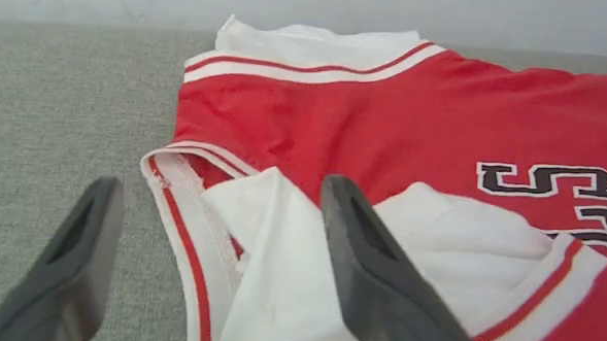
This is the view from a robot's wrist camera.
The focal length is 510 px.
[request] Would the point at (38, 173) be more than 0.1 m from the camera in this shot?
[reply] Yes.
